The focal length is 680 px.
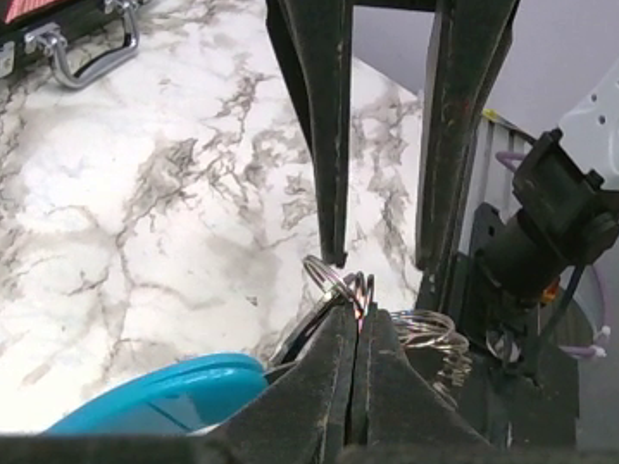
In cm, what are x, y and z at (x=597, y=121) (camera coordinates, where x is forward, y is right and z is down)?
(45.1, 20.1, -7.7)

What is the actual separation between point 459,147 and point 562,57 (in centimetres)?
68.2

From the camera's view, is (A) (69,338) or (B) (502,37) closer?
(B) (502,37)

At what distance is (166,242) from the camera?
443 millimetres

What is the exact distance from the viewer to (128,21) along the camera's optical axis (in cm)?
56.0

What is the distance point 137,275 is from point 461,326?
0.797 ft

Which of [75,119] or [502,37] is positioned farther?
[75,119]

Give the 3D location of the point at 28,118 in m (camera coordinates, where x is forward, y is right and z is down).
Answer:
(0.465, -0.182, -0.074)

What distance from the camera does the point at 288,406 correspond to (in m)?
0.092

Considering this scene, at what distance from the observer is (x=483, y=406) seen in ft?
1.524

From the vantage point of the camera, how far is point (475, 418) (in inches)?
17.81

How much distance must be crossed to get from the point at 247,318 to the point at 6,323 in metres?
0.134

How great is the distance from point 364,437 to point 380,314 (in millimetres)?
62

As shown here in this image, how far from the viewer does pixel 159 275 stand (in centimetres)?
42.2

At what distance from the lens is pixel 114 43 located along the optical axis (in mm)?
565

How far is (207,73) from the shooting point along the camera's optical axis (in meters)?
0.601

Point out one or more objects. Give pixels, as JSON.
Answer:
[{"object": "keyring", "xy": [333, 285]}]

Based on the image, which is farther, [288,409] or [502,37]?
[502,37]
